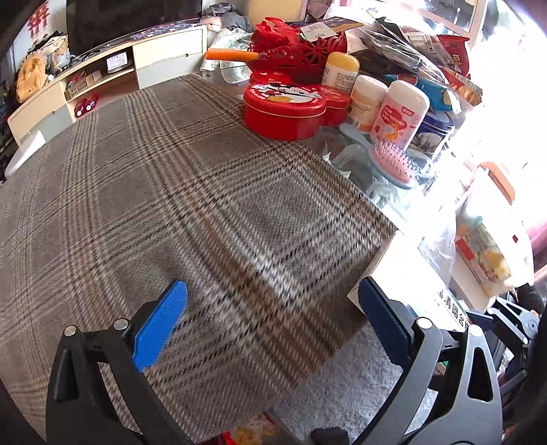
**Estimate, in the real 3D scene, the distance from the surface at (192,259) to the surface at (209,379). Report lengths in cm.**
8.6 cm

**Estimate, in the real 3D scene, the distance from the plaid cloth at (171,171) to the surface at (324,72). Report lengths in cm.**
26.9 cm

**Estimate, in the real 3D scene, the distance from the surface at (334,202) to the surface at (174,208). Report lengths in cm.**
14.3 cm

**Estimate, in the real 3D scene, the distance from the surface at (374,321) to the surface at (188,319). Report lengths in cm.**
11.2 cm

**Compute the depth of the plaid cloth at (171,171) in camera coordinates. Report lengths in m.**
0.189 m

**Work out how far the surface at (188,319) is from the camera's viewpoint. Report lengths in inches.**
4.7 in

